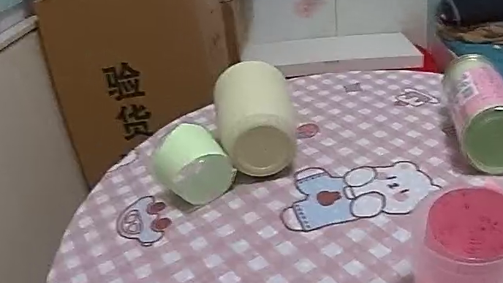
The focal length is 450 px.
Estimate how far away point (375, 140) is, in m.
0.452
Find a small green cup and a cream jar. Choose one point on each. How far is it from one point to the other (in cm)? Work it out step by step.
Small green cup: at (190, 172), depth ≈ 35.9 cm
Cream jar: at (253, 128), depth ≈ 37.1 cm
Gap in the image plane ≈ 6.2 cm
Depth gap = 37.1 − 35.9 = 1.2 cm
Straight-line distance = √(gap in the image plane² + depth gap²) = √(6.2² + 1.2²) = 6.3 cm
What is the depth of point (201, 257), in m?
0.330
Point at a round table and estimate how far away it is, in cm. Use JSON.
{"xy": [158, 270], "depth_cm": 32.1}
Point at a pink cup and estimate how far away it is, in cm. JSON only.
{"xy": [469, 257], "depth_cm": 22.5}
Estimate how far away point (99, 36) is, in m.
1.018
